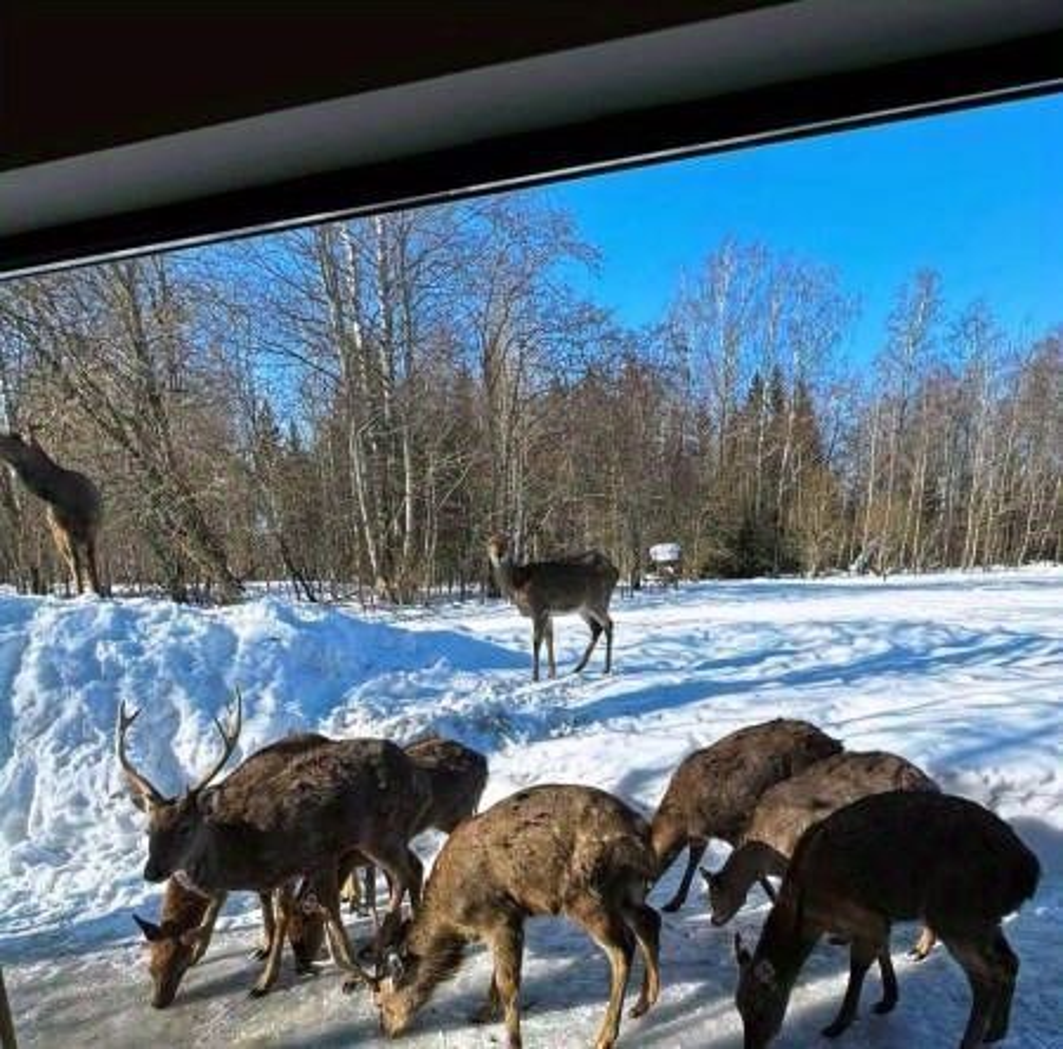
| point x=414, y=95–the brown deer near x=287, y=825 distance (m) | 2.35 |
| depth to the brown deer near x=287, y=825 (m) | 4.25 |
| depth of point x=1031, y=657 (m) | 3.79 |
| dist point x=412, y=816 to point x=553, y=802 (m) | 0.64 |
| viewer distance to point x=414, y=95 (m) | 3.24 |
